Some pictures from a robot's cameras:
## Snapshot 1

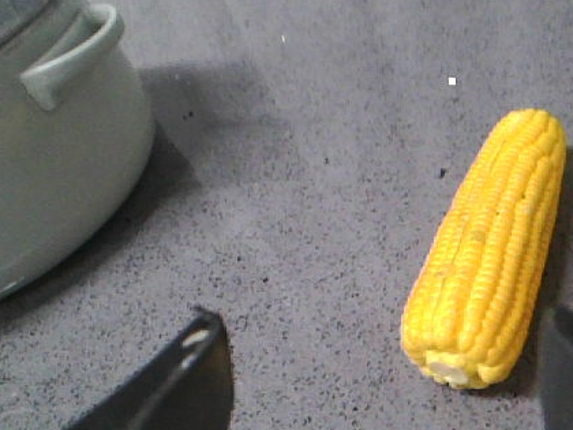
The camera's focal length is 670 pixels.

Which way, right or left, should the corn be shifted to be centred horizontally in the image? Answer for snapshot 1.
left
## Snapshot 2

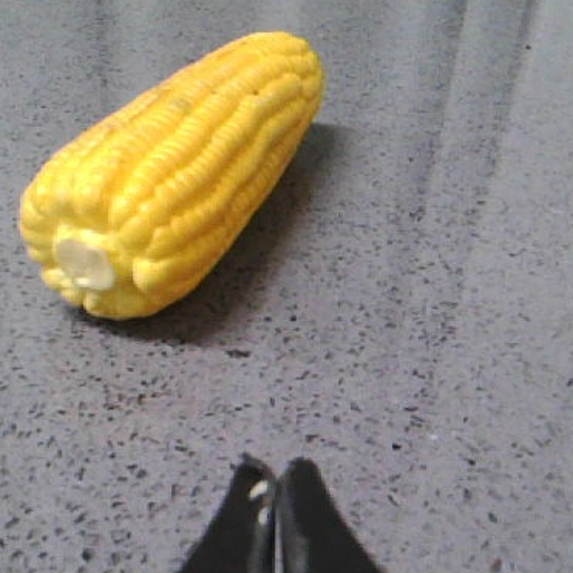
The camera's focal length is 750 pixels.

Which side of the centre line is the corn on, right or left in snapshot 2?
left
